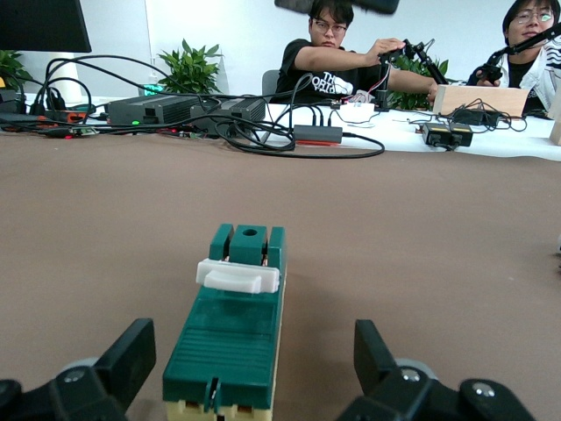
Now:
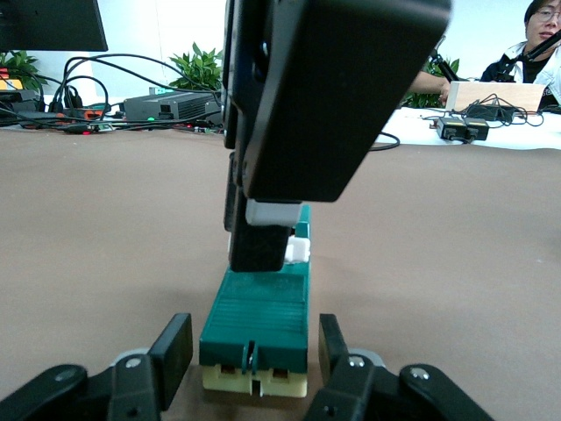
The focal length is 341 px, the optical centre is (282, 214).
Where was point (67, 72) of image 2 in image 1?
[49, 73]
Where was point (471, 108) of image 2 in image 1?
[456, 112]
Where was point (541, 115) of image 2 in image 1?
[524, 120]
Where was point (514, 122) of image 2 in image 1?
[498, 127]
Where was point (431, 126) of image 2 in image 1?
[417, 131]
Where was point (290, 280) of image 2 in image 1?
[259, 309]
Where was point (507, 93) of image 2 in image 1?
[491, 98]
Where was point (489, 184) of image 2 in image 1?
[469, 195]
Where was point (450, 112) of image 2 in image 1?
[436, 116]
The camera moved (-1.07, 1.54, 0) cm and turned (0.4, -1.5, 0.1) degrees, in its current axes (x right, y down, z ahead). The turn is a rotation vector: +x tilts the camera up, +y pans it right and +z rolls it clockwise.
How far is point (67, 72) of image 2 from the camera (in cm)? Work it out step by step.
In image 1: (49, 73)
Lens distortion: small
Corrected for the turn = (49, 73) rotated by (-0.4, 1.5, -0.1) degrees = (62, 79)
Disparity in y = 79 - 72 = 7 px, too small to triangulate
Depth by eye ≈ 71.7 cm
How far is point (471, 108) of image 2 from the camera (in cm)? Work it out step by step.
In image 1: (456, 112)
Lens distortion: small
Corrected for the turn = (456, 112) rotated by (-0.4, 1.5, -0.1) degrees = (467, 113)
Disparity in y = 113 - 108 = 5 px, too small to triangulate
Depth by eye ≈ 98.4 cm
